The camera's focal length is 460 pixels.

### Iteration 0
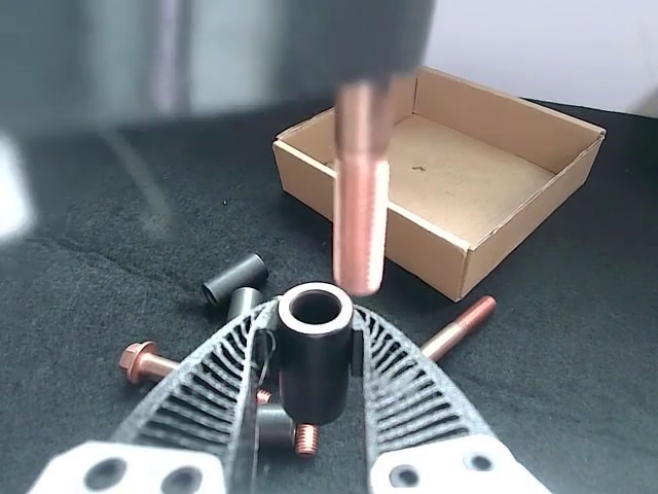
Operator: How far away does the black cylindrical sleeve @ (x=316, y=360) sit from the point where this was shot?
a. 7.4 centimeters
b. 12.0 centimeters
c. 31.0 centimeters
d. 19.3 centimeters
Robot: b. 12.0 centimeters
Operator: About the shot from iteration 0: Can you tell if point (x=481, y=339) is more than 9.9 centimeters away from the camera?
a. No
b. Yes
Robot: b. Yes
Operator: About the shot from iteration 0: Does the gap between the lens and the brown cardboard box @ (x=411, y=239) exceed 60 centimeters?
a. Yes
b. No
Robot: b. No

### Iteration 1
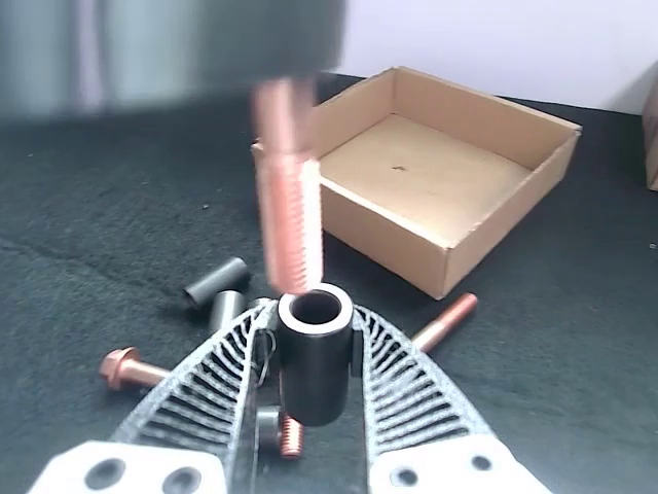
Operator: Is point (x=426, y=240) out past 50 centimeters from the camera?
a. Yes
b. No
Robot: b. No
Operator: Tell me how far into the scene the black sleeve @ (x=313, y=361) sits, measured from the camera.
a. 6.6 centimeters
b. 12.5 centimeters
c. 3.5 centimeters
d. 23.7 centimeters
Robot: b. 12.5 centimeters
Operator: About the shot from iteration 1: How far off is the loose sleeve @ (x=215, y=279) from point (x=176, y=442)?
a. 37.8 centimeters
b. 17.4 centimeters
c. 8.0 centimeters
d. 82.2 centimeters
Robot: b. 17.4 centimeters
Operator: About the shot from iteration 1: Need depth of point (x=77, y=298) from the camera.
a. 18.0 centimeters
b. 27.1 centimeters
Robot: b. 27.1 centimeters
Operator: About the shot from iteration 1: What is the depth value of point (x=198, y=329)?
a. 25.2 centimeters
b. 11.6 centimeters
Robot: a. 25.2 centimeters
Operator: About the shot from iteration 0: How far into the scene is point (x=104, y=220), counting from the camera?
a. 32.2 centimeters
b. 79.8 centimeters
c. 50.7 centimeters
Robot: a. 32.2 centimeters
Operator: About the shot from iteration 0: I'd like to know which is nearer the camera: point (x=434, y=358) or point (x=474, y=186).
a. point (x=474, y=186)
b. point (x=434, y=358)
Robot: b. point (x=434, y=358)
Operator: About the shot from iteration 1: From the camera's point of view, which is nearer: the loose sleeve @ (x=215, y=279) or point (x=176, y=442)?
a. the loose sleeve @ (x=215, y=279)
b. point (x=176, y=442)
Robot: b. point (x=176, y=442)
